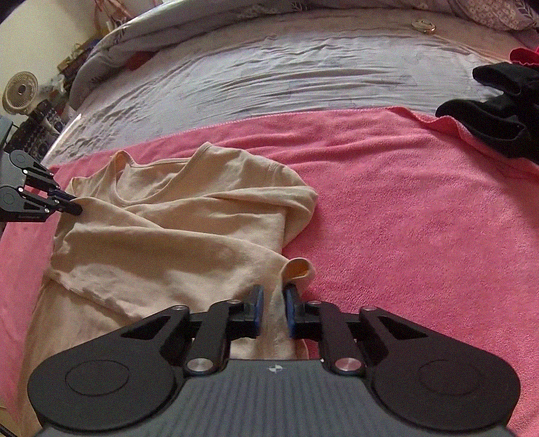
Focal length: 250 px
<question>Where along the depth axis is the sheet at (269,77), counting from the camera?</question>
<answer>35.4 cm</answer>
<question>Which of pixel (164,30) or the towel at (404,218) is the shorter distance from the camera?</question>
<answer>the towel at (404,218)</answer>
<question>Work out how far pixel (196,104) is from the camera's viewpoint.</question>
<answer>37.1 cm</answer>
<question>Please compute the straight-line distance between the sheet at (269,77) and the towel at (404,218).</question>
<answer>31.2 cm</answer>
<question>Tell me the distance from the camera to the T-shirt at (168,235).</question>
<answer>20.2 cm</answer>
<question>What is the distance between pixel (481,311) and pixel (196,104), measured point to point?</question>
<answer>46.2 cm</answer>
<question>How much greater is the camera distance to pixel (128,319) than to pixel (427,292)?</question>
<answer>3.9 cm</answer>
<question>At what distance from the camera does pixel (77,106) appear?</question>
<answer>77.4 cm</answer>
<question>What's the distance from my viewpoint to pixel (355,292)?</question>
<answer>17.4 cm</answer>
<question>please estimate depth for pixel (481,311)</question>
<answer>13.2 cm</answer>
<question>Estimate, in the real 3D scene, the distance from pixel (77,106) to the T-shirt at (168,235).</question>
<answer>114.8 cm</answer>
